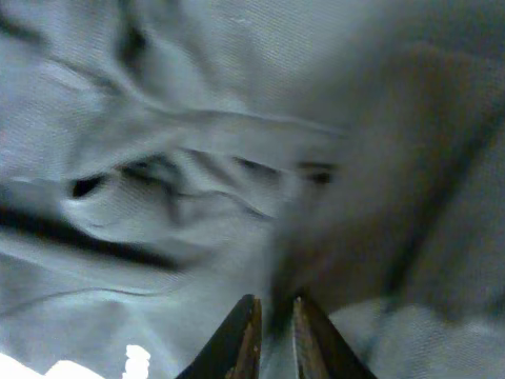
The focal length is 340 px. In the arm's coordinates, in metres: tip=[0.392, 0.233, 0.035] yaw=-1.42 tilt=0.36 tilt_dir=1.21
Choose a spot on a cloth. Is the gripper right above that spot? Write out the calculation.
Cloth: pixel (211, 152)
Spot straight below the gripper: (296, 275)
Gap right in the image ≈ -0.029 m
Gap up in the image ≈ 0.041 m
Image right, in the arm's axes = (cos(yaw), sin(yaw)) = (cos(-1.42), sin(-1.42)) = (0.150, -0.989)
Image up, in the arm's axes = (-sin(yaw), cos(yaw)) = (0.989, 0.150)
Move = gap right × image right + gap up × image up = -0.029 × (0.150, -0.989) + 0.041 × (0.989, 0.150) = (0.036, 0.035) m
New position = tip + move = (0.392, 0.233) + (0.036, 0.035) = (0.428, 0.268) m
Length of the move = √(0.036² + 0.035²) = 0.050 m
Lined up (within 0.02 m)? 0.050 ≥ 0.02, so no
